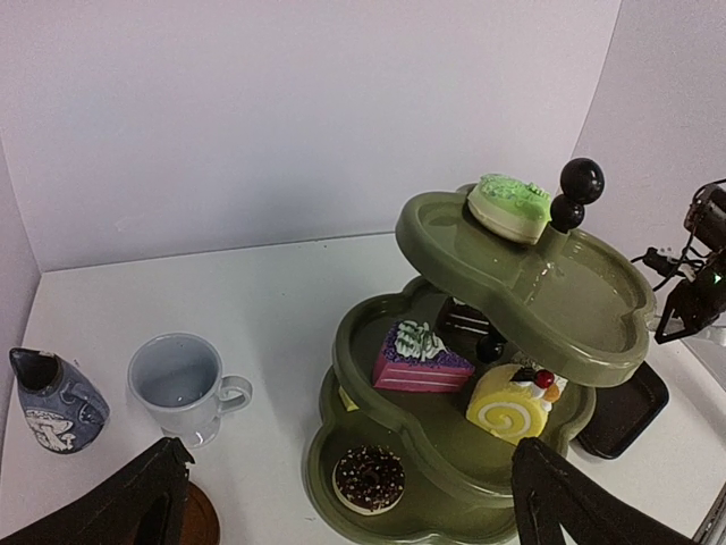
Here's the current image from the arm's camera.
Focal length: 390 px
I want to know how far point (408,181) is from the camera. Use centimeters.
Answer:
69.5
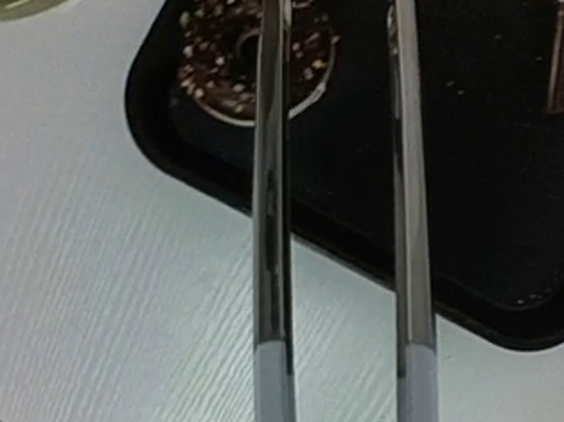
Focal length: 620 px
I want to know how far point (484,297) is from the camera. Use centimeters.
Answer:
28.3
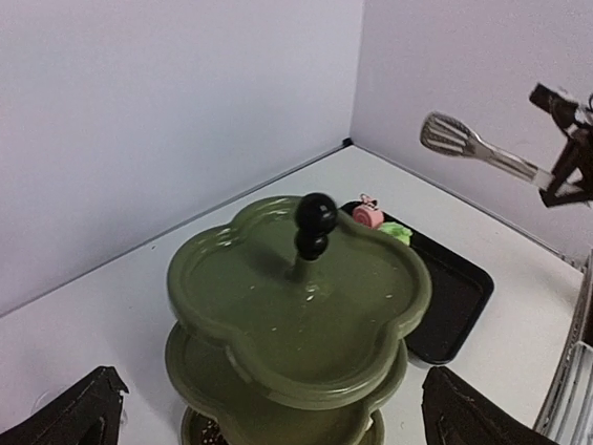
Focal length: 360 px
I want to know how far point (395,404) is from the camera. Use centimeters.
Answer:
43.2
